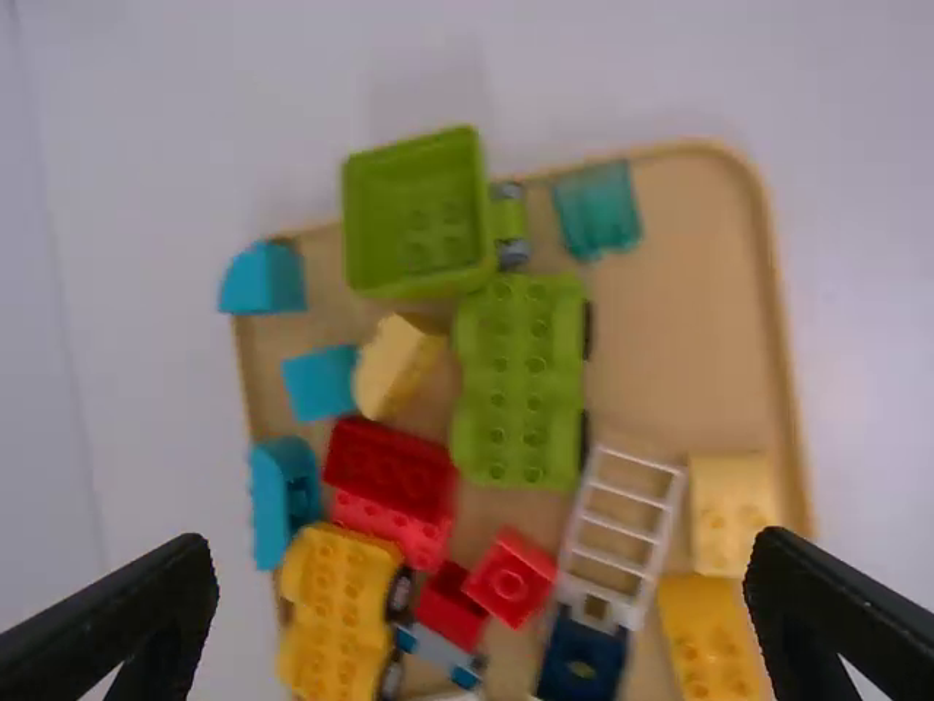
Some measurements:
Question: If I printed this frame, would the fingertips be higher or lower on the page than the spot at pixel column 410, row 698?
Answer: Higher

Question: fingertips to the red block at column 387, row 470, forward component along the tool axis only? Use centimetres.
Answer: 15.0

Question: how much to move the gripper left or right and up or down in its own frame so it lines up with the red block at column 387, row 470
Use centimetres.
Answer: left 4.4 and down 9.6

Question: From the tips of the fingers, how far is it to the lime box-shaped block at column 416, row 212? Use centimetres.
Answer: 19.4

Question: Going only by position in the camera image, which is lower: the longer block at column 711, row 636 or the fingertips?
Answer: The longer block at column 711, row 636

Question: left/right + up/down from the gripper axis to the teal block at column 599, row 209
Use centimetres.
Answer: right 5.1 and up 2.1

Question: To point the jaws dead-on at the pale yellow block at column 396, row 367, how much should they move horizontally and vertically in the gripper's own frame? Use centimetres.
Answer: left 3.8 and down 4.6

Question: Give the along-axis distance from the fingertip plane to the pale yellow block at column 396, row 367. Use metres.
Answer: 0.160

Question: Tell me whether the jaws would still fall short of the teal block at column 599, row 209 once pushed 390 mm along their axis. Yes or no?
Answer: No

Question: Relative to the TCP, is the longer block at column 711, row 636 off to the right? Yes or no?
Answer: Yes

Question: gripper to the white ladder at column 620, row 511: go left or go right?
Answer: right

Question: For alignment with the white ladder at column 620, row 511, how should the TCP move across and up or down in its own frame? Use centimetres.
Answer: right 6.4 and down 10.5

